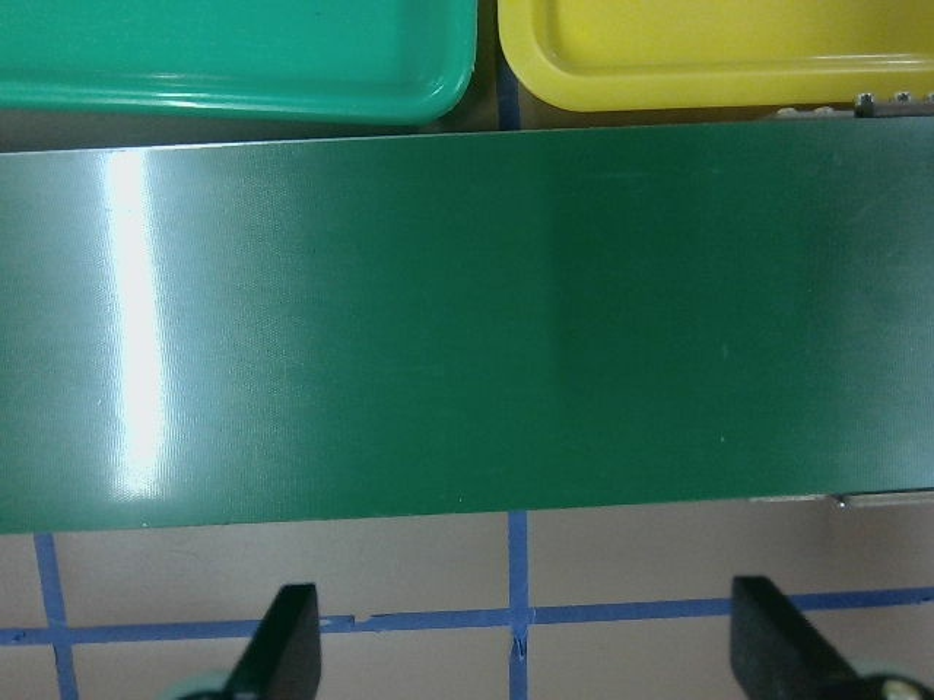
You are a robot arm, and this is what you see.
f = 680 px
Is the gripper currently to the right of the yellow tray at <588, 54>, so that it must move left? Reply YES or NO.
NO

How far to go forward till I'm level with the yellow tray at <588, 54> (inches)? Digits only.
6.7

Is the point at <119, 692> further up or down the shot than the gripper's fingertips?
down

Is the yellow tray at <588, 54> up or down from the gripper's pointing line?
up

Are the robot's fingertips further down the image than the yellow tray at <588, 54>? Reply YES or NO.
YES

